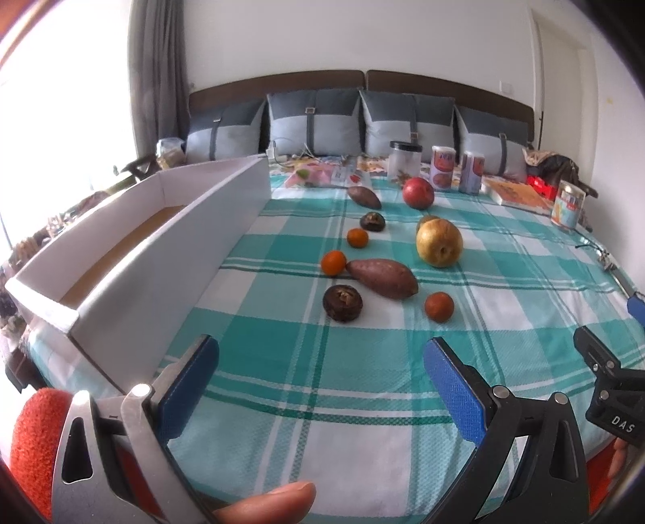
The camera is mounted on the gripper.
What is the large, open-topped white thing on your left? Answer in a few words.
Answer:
An empty white box
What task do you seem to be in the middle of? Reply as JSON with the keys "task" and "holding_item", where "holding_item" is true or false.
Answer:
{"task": "picking up produce, perhaps to put it in the box", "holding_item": false}
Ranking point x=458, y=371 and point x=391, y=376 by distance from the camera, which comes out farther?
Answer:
Point x=391, y=376, by depth.
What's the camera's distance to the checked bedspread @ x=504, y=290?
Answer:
That's 26.7 cm.
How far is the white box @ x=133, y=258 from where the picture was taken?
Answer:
About 17.1 cm from the camera.
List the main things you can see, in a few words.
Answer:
Fruit and vegetables, box, cans, jar, pillows, checked cloth, curtain
